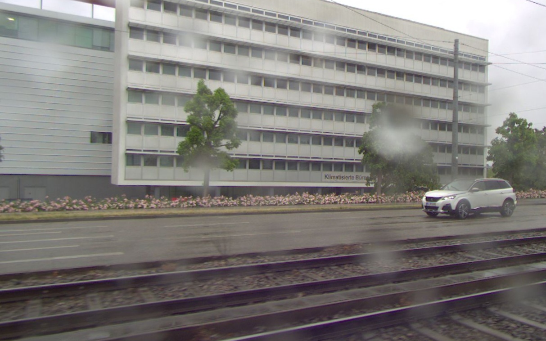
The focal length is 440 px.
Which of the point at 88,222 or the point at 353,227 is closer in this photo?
the point at 353,227

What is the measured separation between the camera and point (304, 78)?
5965 cm

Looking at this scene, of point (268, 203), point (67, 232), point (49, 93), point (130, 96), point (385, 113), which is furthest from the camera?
point (49, 93)

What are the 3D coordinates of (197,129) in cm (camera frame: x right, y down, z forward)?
(-411, -217, 2468)

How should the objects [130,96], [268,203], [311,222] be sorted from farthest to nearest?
[130,96] > [268,203] > [311,222]

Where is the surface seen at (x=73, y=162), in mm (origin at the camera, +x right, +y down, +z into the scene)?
(-27433, -1081, 63515)

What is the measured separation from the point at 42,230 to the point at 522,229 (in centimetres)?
1319

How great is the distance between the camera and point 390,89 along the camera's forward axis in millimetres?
65517

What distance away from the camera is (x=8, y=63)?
6038cm

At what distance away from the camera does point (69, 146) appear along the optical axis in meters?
63.4

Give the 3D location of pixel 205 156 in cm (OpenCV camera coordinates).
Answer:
(-393, -81, 2651)

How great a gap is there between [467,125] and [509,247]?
69434 mm

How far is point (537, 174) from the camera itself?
56.0 m

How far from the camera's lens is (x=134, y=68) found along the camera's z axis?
166 ft

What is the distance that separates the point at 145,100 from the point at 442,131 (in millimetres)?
45946

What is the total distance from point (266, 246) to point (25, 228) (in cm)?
788

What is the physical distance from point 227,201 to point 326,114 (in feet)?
124

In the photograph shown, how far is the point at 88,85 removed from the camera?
64.3 m

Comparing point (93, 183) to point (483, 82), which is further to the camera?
point (483, 82)

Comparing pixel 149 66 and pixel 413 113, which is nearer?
pixel 149 66

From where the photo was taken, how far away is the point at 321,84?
6061 centimetres

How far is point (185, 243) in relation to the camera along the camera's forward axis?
393 inches

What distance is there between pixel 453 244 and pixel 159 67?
154 feet
